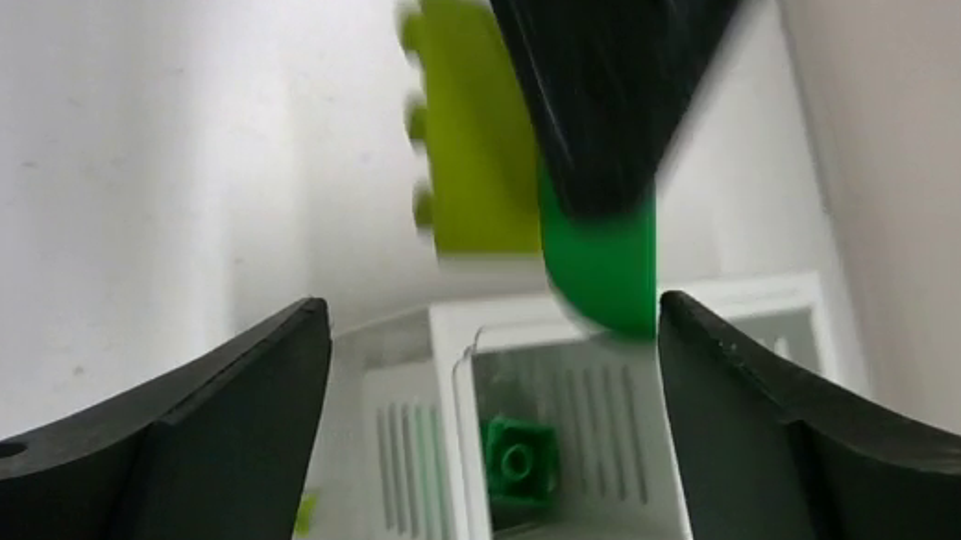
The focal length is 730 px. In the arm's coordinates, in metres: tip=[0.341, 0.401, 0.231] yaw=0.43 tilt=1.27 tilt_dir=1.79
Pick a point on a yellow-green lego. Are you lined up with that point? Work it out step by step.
Yellow-green lego: at (481, 208)
Going straight down, the gripper lands at: (494, 312)
Error right in the image: about -0.018 m
Error up in the image: about 0.011 m
Image right, in the arm's axes = (cos(yaw), sin(yaw)) = (cos(0.43), sin(0.43)) = (0.909, 0.417)
Image up, in the arm's axes = (-sin(yaw), cos(yaw)) = (-0.417, 0.909)
Move = error right * image right + error up * image up = -0.018 * (0.909, 0.417) + 0.011 * (-0.417, 0.909) = (-0.021, 0.002) m
Target = tip + move = (0.341, 0.401) + (-0.021, 0.002) = (0.320, 0.403) m
Length of the move = sqrt((-0.021)^2 + 0.002^2) = 0.021 m
Lined up (within 0.02 m)? 0.021 >= 0.02, so no
